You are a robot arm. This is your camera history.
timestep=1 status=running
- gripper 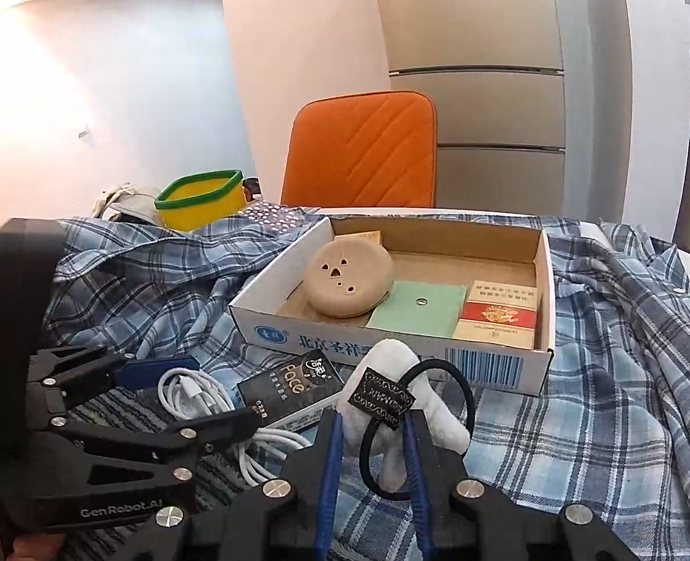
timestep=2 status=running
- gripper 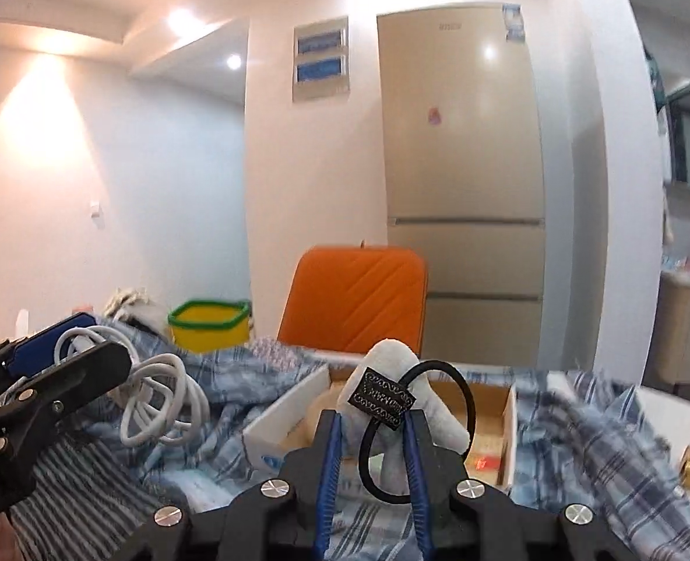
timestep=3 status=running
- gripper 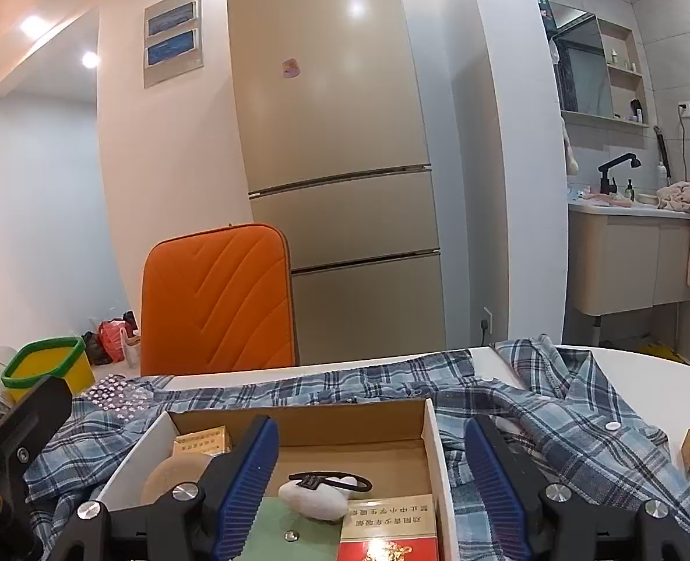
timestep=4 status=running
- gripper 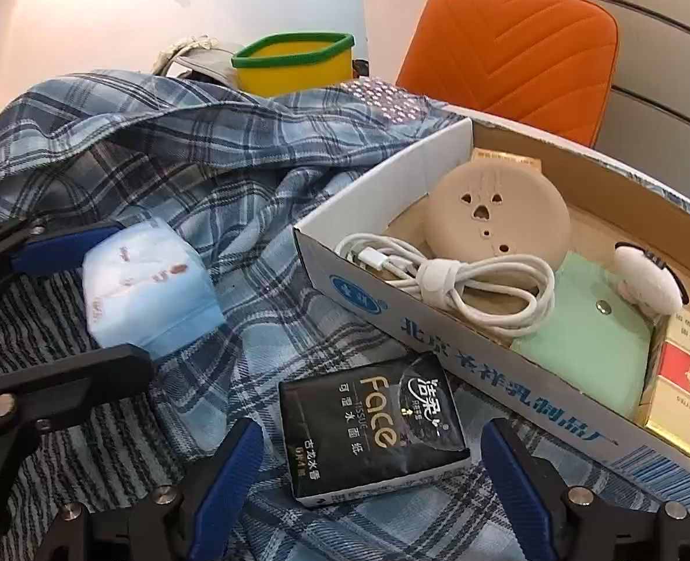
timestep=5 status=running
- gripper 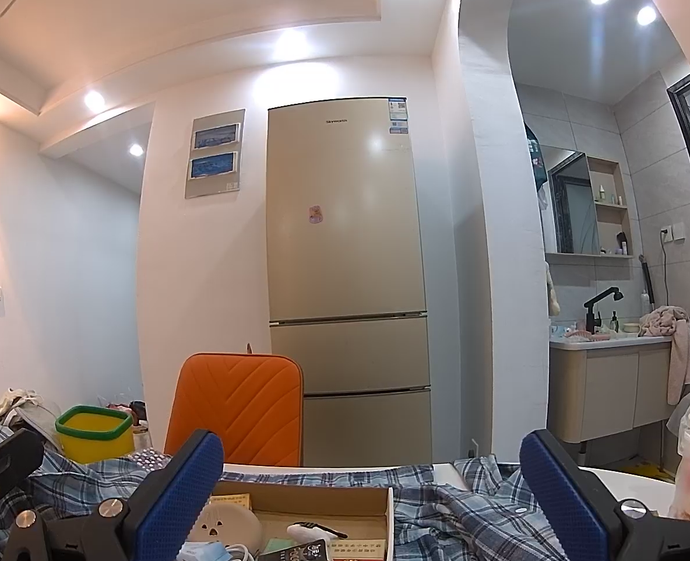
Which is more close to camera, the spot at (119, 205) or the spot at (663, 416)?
spot at (663, 416)

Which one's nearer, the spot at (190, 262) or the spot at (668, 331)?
spot at (668, 331)

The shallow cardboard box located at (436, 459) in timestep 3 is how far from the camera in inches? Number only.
7.8

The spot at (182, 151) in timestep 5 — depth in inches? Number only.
72.7

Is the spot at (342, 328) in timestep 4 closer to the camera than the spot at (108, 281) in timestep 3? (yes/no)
yes

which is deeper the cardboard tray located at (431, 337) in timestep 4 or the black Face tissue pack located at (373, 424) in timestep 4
cardboard tray

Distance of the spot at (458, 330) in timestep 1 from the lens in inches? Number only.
9.4

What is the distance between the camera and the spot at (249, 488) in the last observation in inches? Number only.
15.0

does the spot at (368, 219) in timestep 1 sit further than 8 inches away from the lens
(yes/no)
yes

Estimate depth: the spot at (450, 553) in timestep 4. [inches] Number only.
3.8

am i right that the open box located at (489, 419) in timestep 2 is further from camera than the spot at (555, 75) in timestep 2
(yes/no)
no

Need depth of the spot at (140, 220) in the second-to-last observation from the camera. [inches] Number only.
8.6

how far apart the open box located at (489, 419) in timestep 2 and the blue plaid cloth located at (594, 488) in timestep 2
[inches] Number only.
6.5

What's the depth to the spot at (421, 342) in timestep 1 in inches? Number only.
8.5

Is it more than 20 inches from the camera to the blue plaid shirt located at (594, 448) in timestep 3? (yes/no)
no

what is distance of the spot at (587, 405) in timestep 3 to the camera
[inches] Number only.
9.7

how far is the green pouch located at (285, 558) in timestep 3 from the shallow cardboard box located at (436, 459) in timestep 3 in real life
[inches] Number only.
4.6

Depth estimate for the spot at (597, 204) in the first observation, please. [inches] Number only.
48.6

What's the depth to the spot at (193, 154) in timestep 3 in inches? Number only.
57.4

